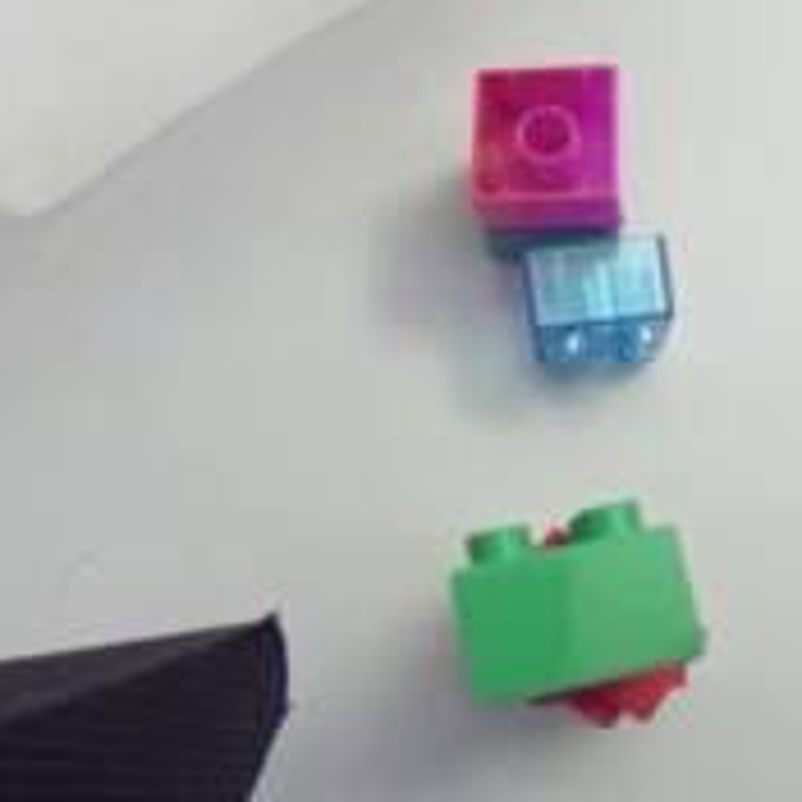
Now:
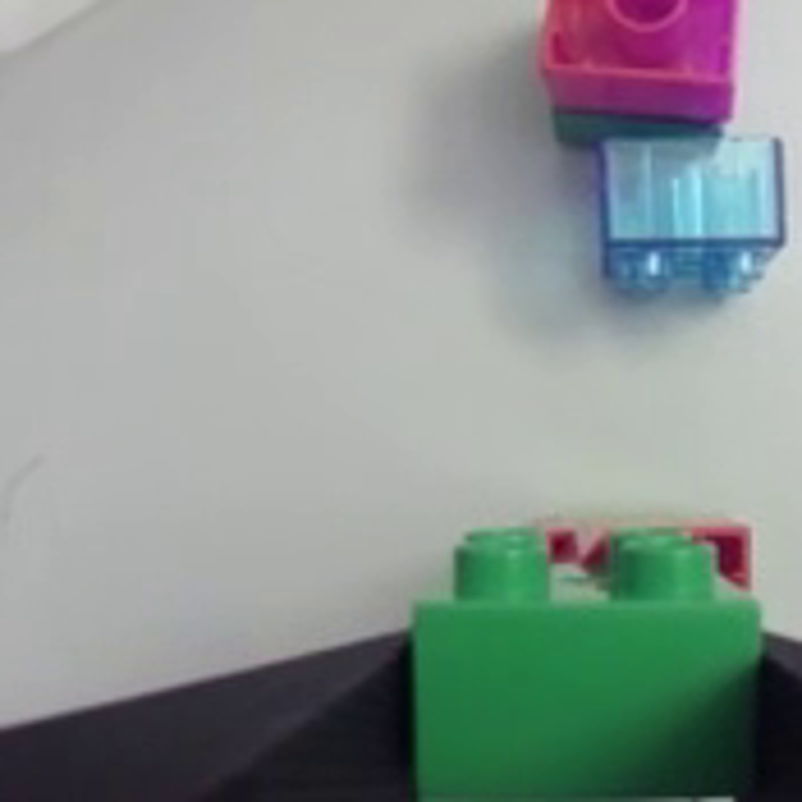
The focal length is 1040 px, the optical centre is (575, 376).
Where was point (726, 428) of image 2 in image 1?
[650, 473]
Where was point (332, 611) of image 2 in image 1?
[356, 657]
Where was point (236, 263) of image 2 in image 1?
[240, 378]
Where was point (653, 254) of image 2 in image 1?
[573, 335]
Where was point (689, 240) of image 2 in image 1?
[601, 321]
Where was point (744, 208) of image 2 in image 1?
[642, 293]
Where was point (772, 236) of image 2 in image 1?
[665, 310]
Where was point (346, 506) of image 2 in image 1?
[346, 567]
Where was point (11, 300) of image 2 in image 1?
[52, 422]
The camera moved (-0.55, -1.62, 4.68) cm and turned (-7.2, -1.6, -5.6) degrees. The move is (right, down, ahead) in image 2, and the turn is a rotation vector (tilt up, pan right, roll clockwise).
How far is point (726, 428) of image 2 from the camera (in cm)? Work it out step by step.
In image 1: (650, 473)
Lens distortion: small
Corrected for the turn = (650, 473) rotated by (7.2, 1.6, 5.6) degrees = (675, 351)
Disparity in y = 351 - 428 = -77 px
Pixels from centre = 351 - 376 = -25 px
Depth = (focal length · move down - pixels from centre · move ahead) / disparity = (1040 · (-1.62) - (-25) · 4.68) / (-77) = (-1684.8 - (-117)) / (-77) = -1567.8 / (-77) = 20.4 cm
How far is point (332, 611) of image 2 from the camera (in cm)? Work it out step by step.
In image 1: (356, 657)
Lens distortion: too large to triangulate
Depth ≈ 20.1 cm
